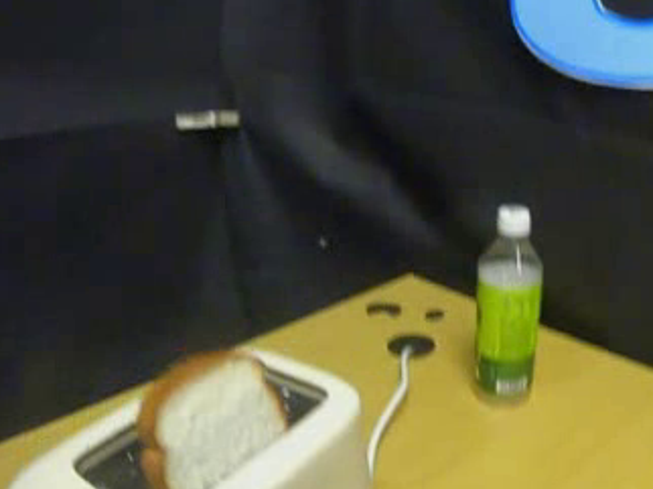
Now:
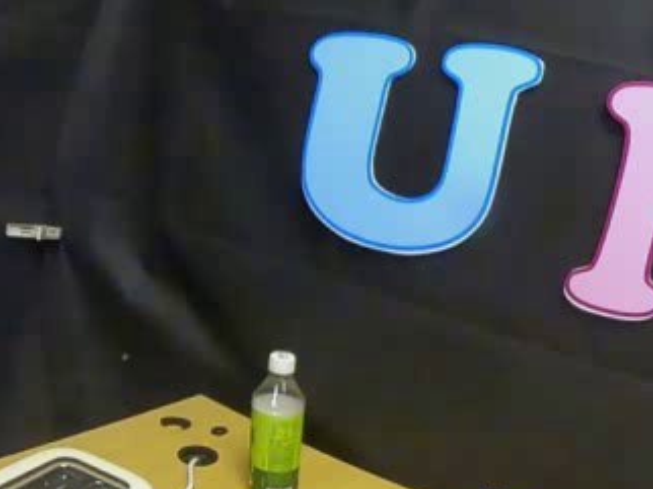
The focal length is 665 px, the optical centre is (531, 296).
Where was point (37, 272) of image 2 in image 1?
[214, 163]
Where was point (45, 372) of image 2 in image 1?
[231, 268]
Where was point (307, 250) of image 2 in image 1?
[530, 99]
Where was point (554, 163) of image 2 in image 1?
out of view
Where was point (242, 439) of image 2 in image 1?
[464, 322]
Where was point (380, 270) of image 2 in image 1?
[622, 112]
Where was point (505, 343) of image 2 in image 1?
out of view
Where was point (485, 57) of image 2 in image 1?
out of view
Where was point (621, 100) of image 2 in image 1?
out of view
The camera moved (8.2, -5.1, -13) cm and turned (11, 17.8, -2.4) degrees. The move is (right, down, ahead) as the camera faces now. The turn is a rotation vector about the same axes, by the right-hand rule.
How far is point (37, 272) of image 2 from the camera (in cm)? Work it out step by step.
Same point in image 1: (214, 163)
Lens distortion: too large to triangulate
Depth by eye ≈ 90.9 cm
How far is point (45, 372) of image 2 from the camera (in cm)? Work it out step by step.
Same point in image 1: (231, 268)
Lens distortion: too large to triangulate
Depth by eye ≈ 94.4 cm
